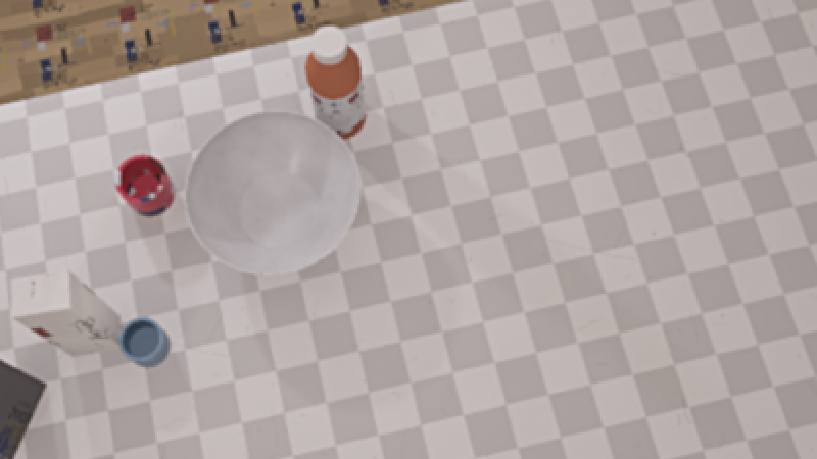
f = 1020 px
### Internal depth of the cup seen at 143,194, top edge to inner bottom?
3.6 centimeters

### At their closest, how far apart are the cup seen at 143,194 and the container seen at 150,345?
10.5 centimeters

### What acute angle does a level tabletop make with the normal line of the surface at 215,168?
38 degrees

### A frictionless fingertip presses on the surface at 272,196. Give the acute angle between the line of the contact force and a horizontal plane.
90 degrees

